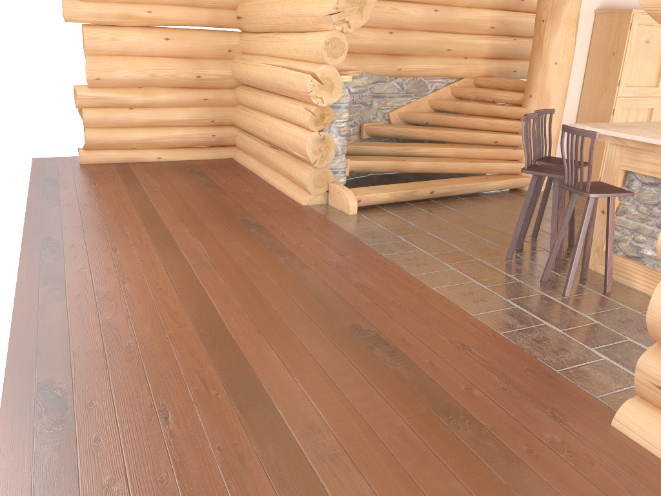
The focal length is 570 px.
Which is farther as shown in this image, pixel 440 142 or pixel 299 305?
pixel 440 142

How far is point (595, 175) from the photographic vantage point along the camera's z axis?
8044mm

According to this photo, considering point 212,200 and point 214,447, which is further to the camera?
point 212,200

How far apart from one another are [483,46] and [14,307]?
7.27 meters

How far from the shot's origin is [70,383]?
3207 millimetres

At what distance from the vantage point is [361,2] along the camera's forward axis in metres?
5.93

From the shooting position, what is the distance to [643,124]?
17.3 ft

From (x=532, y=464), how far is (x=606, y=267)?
97.6 inches

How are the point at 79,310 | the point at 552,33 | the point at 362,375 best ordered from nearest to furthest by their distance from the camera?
the point at 362,375 < the point at 79,310 < the point at 552,33

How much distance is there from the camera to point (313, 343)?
3740mm

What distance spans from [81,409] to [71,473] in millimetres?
492

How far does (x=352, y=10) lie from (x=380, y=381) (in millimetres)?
4190

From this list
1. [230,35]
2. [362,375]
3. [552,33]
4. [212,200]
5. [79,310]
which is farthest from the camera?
[230,35]

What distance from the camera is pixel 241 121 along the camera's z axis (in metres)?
8.88

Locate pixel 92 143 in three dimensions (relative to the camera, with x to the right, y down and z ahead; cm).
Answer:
(-353, -155, 849)

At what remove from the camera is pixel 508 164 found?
7859 mm

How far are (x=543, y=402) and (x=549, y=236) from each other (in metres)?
3.29

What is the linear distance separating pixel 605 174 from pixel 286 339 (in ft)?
10.5

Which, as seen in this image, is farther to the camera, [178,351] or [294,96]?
[294,96]

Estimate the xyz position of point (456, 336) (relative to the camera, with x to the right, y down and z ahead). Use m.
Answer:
(0.86, 0.60, 3.91)

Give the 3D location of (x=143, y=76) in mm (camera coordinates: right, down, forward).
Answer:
(-2754, -2526, 8436)

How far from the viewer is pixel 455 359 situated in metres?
3.62

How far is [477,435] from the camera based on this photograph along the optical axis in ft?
9.55
